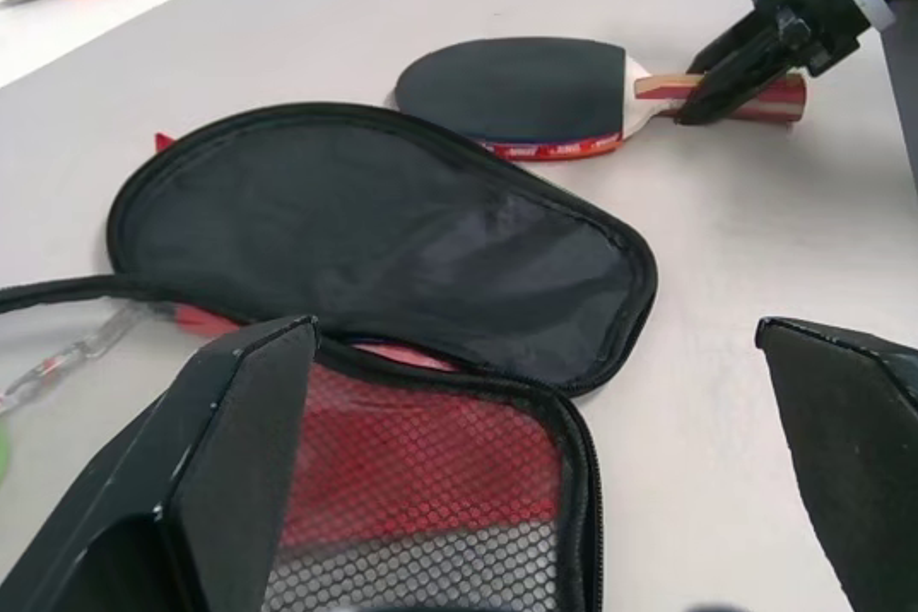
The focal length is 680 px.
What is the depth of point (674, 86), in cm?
41.0
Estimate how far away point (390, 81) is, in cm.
47.5
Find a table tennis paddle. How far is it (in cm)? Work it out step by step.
Position in the image: (532, 98)
Opposite edges: (395, 99), (684, 99)
Apparent size = 684 − 395 = 289 px
True size ≈ 18.3 cm
Distance from the camera = focal length × true size ÷ apparent size = 680 × 18.3 ÷ 289 = 43.1 cm
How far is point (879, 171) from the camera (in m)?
0.36
